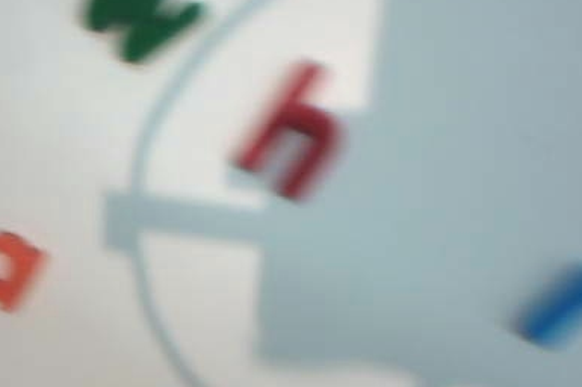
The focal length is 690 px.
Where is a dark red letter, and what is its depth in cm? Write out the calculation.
Pixel: (292, 114)
Endpoints: (272, 112), (333, 152)
Size in pixels = √((333 - 272)² + (152 - 112)²) = 73 px
Physical size ≈ 1.8 cm
Depth = focal length × physical size / size in pixels = 690 × 1.8 / 73 = 17.0 cm
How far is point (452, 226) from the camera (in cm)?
16.8
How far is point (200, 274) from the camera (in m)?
0.192
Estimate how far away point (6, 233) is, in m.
0.206
